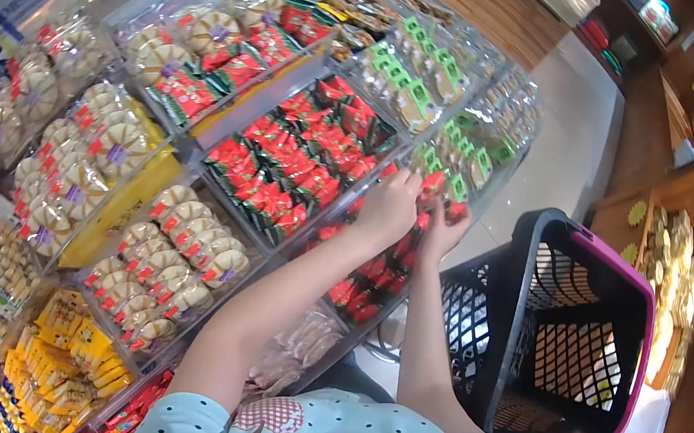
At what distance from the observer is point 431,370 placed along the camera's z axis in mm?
365

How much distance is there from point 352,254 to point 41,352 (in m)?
0.524

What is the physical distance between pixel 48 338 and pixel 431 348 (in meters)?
0.607

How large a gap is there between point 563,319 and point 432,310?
67.5 cm

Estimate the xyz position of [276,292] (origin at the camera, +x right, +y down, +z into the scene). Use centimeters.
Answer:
(-8.0, 8.8, 34.2)

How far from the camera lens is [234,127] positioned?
0.465 meters

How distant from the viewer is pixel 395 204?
375mm

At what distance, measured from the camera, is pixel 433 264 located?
460 millimetres

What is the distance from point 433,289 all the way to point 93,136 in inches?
21.71

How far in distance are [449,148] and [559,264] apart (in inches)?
14.43

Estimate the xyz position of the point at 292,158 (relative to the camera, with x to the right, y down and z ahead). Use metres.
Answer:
(-0.084, -0.092, 0.475)

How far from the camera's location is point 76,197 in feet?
1.011

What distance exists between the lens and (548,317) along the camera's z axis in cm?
79.3

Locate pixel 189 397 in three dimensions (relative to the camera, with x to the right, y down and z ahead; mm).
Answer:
(-133, 158, 207)

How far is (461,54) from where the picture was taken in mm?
571

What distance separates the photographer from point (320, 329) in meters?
0.519

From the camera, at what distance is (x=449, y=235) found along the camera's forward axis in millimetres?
476
